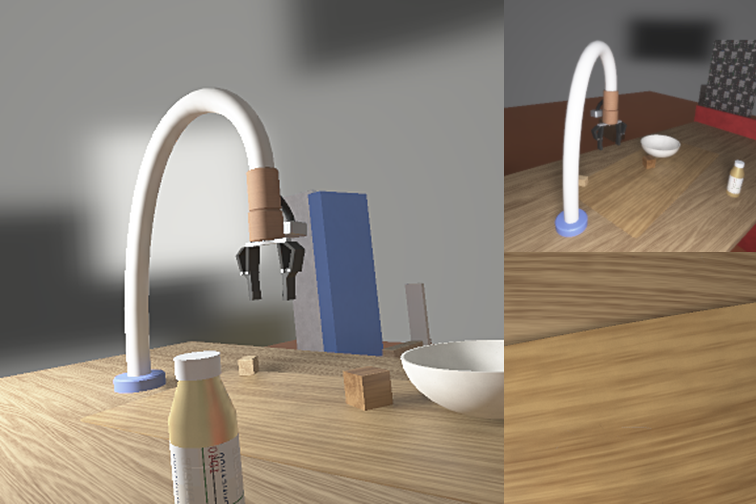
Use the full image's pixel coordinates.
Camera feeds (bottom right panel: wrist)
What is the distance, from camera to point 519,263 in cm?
21.9

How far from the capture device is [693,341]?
247 mm

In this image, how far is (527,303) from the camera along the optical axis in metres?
0.223

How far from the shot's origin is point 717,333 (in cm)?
24.9
